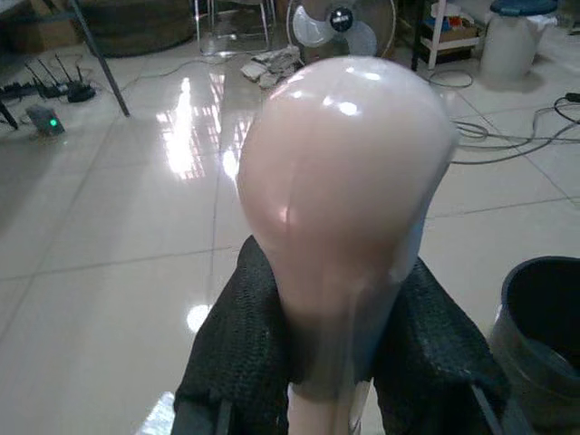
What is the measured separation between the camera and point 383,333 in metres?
0.07

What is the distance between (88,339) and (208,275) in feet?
1.01

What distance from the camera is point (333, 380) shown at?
72mm

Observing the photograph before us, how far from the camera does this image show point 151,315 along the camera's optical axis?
2.910 feet

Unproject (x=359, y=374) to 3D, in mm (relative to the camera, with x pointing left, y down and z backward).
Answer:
(-13, 30, -72)

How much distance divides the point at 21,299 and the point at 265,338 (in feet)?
3.78

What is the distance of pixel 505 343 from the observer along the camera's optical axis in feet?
1.97

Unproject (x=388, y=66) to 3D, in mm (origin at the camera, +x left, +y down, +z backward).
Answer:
(-17, -27, -66)

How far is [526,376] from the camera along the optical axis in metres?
0.58

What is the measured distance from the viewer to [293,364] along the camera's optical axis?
7.3cm

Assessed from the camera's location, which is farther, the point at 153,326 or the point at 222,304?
the point at 153,326

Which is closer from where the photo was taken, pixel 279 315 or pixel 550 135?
pixel 279 315

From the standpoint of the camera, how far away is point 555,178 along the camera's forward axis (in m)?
1.09

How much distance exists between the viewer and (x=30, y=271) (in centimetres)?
102.4

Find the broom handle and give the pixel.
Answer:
(340, 172)

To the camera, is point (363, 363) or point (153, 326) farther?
point (153, 326)

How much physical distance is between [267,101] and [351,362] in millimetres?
50

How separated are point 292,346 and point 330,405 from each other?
0.02m
